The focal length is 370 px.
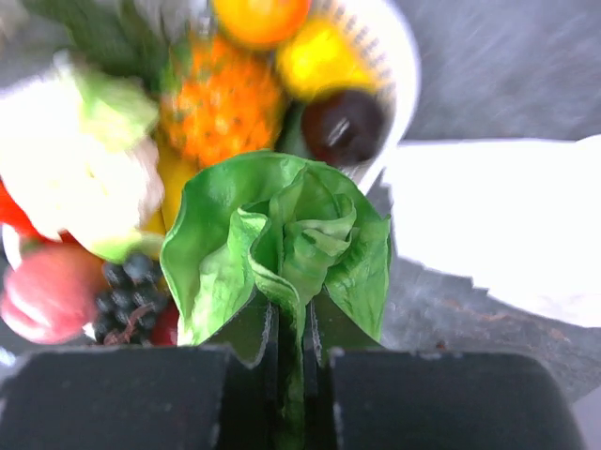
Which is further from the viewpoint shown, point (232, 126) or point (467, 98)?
point (467, 98)

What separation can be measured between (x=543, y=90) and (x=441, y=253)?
18.3cm

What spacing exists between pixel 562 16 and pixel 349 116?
0.24 meters

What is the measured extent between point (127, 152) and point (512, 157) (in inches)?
13.51

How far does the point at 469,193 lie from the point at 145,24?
31.8cm

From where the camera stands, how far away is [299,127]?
0.993 feet

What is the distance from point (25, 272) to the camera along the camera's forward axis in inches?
10.60

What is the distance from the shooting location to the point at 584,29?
32.9 cm

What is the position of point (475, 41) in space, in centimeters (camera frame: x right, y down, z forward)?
(16.2, -16.9, 33.3)

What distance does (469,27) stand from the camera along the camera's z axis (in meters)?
0.33

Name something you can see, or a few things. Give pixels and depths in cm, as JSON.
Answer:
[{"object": "lettuce", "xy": [282, 244], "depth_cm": 11.9}]

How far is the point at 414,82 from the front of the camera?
266 mm

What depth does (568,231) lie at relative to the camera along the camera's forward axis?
1.200ft

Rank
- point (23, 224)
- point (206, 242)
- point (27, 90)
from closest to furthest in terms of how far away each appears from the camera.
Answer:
point (206, 242)
point (27, 90)
point (23, 224)

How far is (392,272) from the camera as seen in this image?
0.41 metres

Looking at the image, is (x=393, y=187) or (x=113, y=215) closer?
(x=113, y=215)

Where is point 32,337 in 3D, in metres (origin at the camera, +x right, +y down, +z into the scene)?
(-0.198, 0.083, 0.269)

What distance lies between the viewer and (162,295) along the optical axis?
29.1cm
